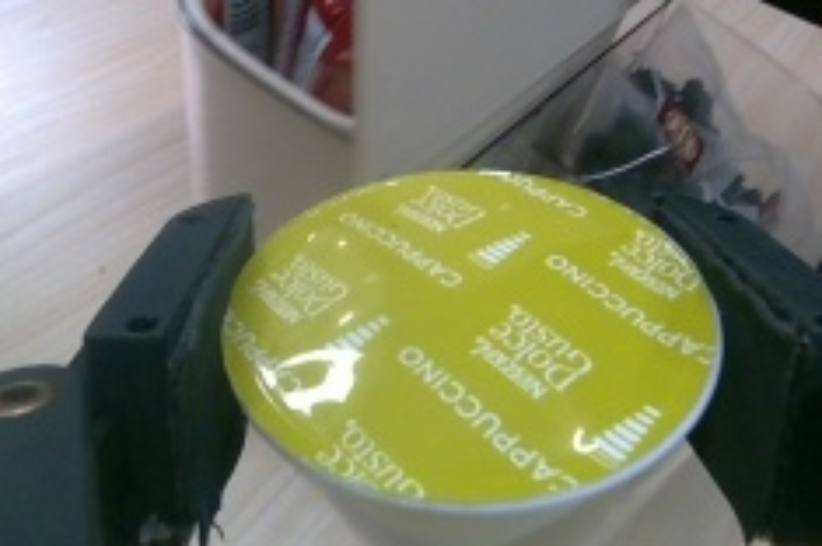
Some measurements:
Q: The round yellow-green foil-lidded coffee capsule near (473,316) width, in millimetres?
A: approximately 47 millimetres
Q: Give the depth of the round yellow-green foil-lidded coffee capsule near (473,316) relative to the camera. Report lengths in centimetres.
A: approximately 7.3 centimetres
